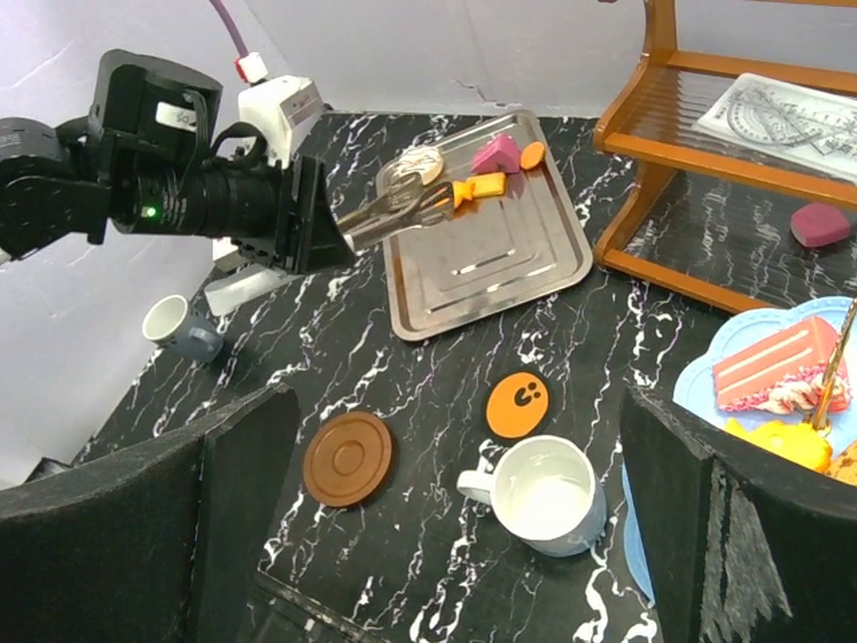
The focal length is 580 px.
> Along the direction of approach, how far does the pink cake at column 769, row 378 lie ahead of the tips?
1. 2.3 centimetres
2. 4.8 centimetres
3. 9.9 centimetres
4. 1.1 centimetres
3. 9.9 centimetres
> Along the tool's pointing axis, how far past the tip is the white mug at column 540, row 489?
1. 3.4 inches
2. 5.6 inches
2. 5.6 inches
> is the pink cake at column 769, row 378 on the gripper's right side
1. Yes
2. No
1. Yes
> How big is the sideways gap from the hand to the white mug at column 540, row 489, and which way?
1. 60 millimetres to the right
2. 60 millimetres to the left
1. 60 millimetres to the right
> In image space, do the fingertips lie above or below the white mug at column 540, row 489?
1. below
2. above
2. above
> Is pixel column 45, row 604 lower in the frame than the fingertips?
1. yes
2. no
1. yes
